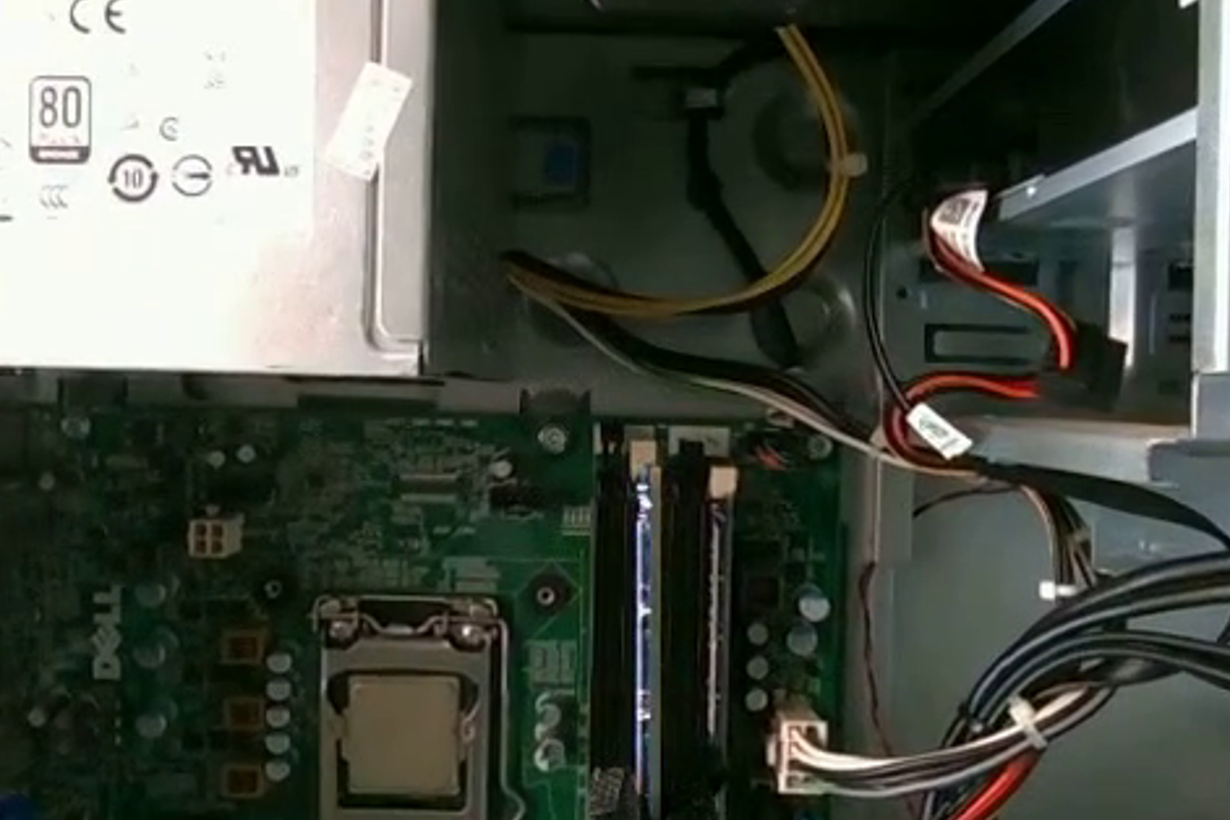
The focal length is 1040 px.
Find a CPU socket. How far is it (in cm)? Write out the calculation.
Pixel: (413, 664)
Edge pixels: (319, 719), (502, 719)
Size in pixels = 502 − 319 = 183 px
Real size ≈ 4.9 cm
Depth = focal length × real size / size in pixels = 1040 × 4.9 / 183 = 27.8 cm
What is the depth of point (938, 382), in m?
0.24
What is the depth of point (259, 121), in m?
0.14
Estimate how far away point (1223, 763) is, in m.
0.31
